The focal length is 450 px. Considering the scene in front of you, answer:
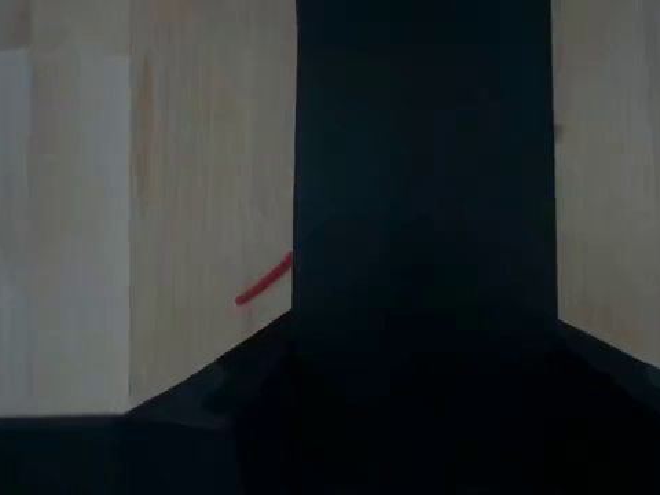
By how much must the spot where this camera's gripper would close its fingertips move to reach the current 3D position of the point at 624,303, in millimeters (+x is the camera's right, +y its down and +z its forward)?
(70, -2, 22)

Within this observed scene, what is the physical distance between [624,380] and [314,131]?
0.068m

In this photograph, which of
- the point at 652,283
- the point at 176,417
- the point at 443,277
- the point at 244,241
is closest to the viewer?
the point at 176,417

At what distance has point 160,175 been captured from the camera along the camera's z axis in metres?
0.176

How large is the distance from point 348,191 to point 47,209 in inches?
6.14

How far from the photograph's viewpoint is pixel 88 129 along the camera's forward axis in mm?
186

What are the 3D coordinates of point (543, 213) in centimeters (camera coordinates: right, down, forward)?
(4.0, -0.6, 8.1)

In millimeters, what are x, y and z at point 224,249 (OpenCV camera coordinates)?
(-38, 1, 166)

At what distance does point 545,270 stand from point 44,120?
0.200m

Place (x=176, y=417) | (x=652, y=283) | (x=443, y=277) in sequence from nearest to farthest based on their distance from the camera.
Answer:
(x=176, y=417) → (x=443, y=277) → (x=652, y=283)

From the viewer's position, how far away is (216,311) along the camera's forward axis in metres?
0.165

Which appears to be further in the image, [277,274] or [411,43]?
[277,274]

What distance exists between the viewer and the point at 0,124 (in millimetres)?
197

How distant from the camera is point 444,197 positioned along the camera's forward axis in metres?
0.081

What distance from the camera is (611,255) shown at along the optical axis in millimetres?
131

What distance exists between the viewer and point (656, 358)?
125 mm

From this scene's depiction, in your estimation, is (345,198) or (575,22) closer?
(345,198)

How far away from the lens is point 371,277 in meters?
0.081

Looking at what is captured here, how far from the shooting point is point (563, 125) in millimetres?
138

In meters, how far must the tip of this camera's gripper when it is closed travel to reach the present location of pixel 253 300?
0.072

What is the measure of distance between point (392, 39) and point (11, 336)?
0.187 m

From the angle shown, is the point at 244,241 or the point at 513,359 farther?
the point at 244,241

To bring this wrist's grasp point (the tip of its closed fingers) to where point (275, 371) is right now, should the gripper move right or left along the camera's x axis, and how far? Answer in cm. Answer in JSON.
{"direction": "left", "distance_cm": 3.0}

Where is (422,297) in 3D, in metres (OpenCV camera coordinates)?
(0.017, 0.009, 0.079)

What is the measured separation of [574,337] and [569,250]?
0.062 m

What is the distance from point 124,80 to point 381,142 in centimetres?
14.3

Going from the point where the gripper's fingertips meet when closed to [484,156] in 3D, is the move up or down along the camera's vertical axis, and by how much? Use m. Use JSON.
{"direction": "up", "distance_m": 0.036}
